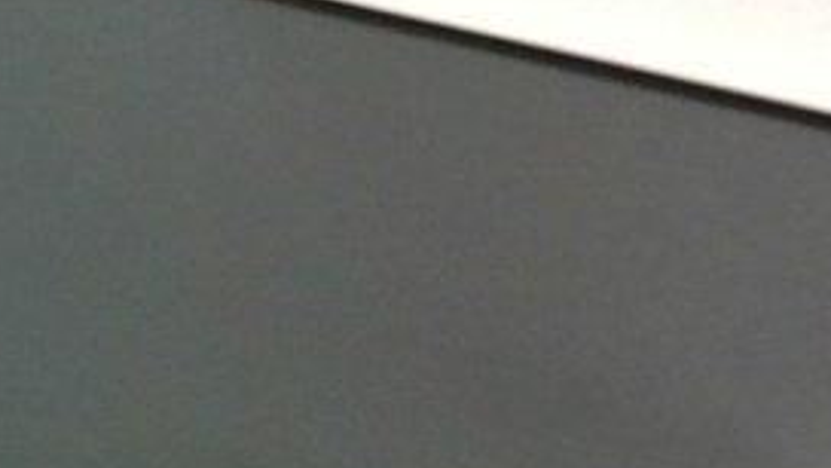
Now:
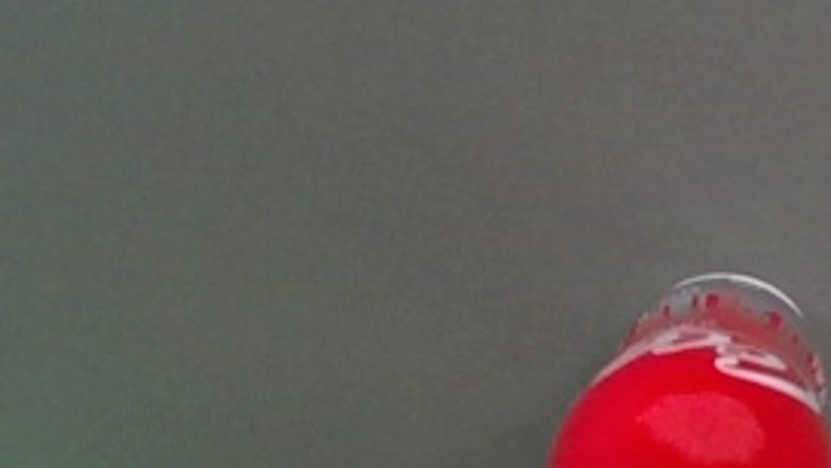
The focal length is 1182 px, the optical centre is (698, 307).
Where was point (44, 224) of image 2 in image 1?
[243, 459]
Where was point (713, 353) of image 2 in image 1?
out of view
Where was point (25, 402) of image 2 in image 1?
out of view
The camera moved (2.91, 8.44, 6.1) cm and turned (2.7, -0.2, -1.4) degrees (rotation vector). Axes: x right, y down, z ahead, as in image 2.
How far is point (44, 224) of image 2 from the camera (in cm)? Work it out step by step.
Match in image 1: (243, 459)
Lens distortion: small
With the camera's turn undone = (243, 459) rotated by (-2.7, 0.2, 1.4) degrees = (240, 505)
Disparity in y = 505 − 224 = 281 px
Pixels from centre = 505 − 307 = 198 px
Depth = (focal length × move down − pixels from centre × move ahead) ÷ disparity = (1182 × 8.44 − 198 × 6.1) ÷ 281 = (9976.08 − 1207.8) ÷ 281 = 8768.28 ÷ 281 = 31.2 cm
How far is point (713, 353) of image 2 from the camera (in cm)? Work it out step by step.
Match in image 1: out of view, so can't triangulate
Depth ≈ 20.7 cm
